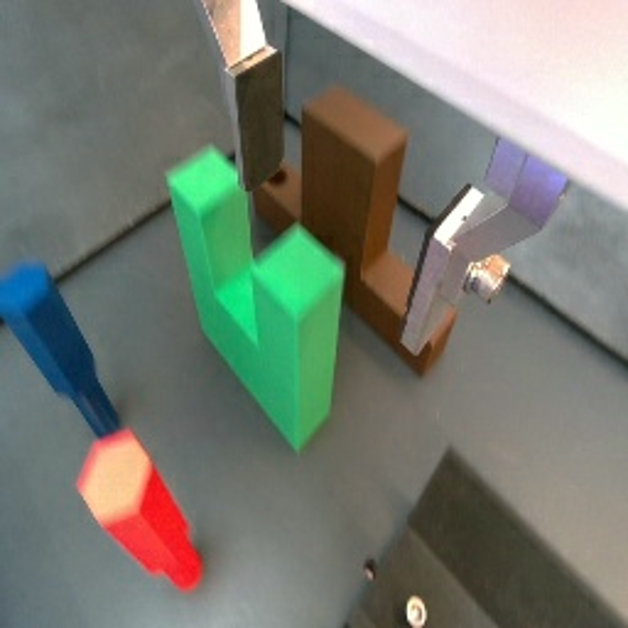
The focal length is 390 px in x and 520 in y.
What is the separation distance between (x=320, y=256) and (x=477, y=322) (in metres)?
0.17

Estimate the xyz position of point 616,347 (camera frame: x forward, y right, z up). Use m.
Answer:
(0.268, 0.219, -0.016)

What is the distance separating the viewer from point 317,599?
19.9cm

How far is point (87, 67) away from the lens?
302 millimetres

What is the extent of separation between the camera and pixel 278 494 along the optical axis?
0.739 feet

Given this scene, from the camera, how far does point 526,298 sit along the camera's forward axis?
11.84 inches

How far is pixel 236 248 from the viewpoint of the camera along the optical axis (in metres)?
0.22

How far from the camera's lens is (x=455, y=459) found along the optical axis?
0.20 m

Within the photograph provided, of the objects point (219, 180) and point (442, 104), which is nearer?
point (219, 180)

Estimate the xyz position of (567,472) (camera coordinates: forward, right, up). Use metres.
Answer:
(0.234, 0.161, -0.072)

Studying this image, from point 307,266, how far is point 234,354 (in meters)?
0.09

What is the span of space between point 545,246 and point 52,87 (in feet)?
1.27

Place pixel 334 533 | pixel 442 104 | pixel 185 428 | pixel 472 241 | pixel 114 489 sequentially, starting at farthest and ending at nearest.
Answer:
1. pixel 442 104
2. pixel 185 428
3. pixel 334 533
4. pixel 114 489
5. pixel 472 241

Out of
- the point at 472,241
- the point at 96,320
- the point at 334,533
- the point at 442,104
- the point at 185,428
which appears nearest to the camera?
the point at 472,241

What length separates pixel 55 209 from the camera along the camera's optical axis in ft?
0.96

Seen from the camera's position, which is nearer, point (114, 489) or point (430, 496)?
point (114, 489)

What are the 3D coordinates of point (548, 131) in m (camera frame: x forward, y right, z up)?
(0.064, 0.041, 0.023)

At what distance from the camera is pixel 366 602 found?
193 mm

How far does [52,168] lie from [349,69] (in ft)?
0.84

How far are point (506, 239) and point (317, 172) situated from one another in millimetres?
178

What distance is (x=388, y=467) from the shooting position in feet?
0.77

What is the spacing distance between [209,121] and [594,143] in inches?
13.84

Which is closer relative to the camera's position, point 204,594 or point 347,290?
point 204,594
